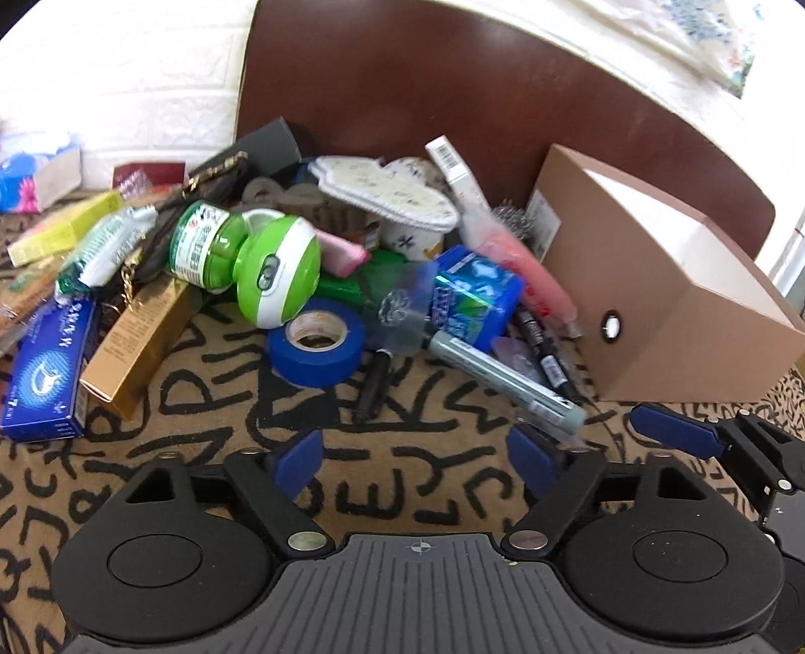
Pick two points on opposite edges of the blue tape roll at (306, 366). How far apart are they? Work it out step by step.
Real size ≈ 5.9 cm
Edges: (281, 376), (358, 316)
Apparent size = √((358 − 281)² + (376 − 316)²) = 98 px
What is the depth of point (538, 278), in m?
0.261
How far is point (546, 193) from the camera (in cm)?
37.3
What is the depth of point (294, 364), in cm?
19.6
